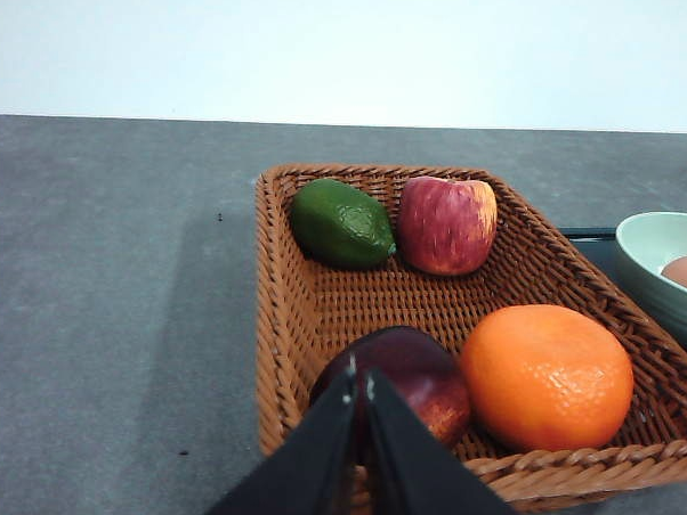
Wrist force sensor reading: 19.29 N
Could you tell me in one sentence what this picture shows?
A brown wicker basket holding a green fruit, a red and yellow apple, a dark purple fruit and an orange one sits on a grey surface beside a pale green bowl, with the gripper's dark fingers in front.
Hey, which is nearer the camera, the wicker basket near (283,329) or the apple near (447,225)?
The wicker basket
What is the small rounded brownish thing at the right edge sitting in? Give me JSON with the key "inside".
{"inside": "pale green bowl"}
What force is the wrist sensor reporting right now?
19.29 N
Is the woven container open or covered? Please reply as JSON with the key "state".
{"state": "open"}
